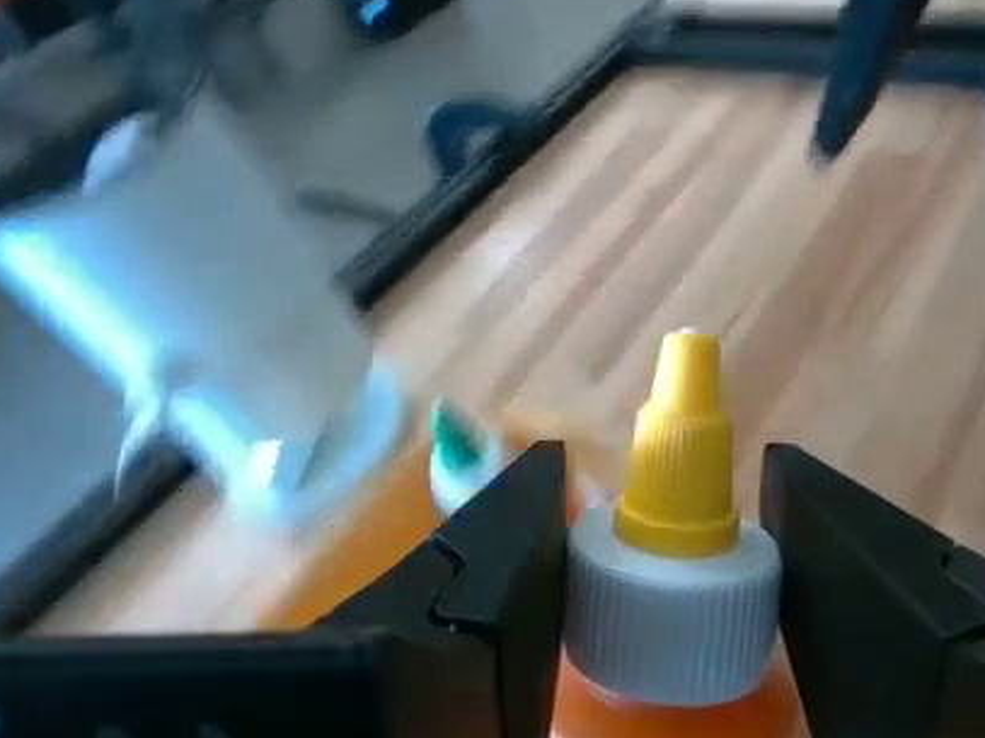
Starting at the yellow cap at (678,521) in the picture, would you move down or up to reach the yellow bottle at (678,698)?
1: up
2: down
2: down
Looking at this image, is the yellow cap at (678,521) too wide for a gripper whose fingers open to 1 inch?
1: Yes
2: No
2: No
